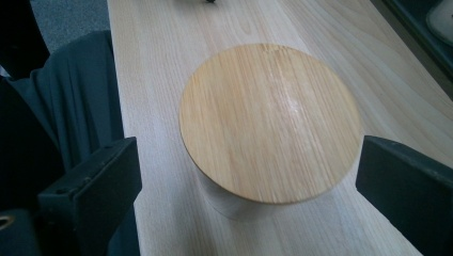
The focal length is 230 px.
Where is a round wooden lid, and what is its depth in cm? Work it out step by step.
Pixel: (269, 123)
Edge pixels: (188, 82), (352, 164)
Apparent size = √((352 − 188)² + (164 − 82)²) = 183 px
True size ≈ 6.6 cm
Depth = focal length × true size ÷ apparent size = 230 × 6.6 ÷ 183 = 8.3 cm
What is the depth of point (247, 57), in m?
0.097
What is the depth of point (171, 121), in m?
0.178
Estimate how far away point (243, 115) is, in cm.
8.4
